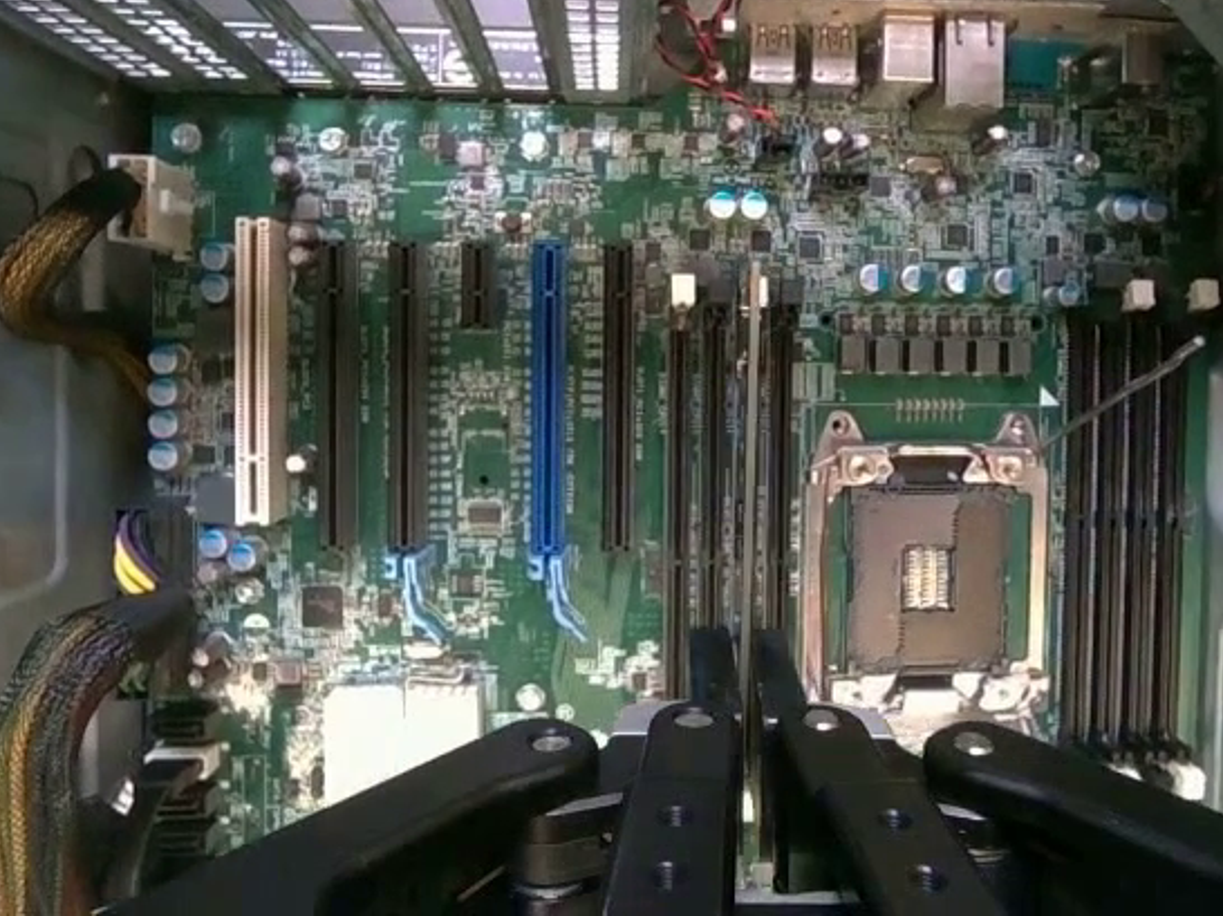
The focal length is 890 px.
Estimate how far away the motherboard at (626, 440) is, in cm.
26.7
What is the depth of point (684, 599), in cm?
26.5
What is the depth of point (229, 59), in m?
0.226
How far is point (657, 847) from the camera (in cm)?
7.9
